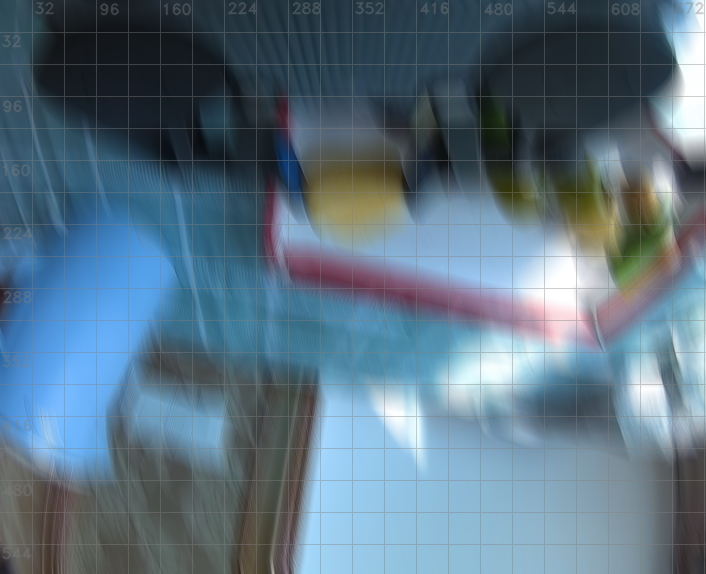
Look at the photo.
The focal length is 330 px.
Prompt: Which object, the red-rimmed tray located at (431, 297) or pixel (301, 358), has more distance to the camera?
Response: pixel (301, 358)

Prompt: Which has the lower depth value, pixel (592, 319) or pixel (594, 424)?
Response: pixel (592, 319)

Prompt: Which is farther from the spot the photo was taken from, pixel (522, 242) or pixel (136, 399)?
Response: pixel (136, 399)

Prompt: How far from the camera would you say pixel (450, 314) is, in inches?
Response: 11.8 inches

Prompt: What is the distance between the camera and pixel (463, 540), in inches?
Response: 17.4 inches

